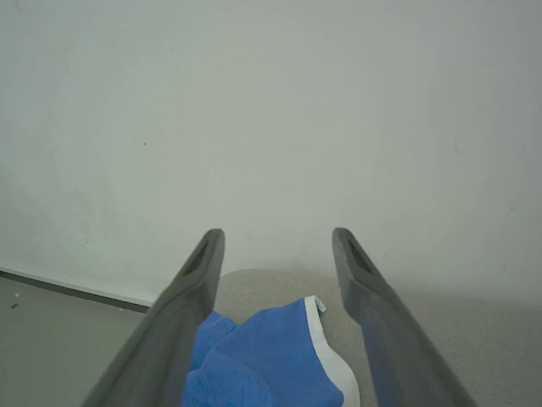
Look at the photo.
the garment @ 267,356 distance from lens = 34.0 centimetres
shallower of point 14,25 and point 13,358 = point 14,25
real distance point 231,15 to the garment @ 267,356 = 53.2 centimetres
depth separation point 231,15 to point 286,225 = 16.0 centimetres
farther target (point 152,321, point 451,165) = point 451,165
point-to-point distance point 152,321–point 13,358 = 115.7 centimetres
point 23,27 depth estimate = 62.0 centimetres
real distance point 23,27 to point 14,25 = 3.0 centimetres
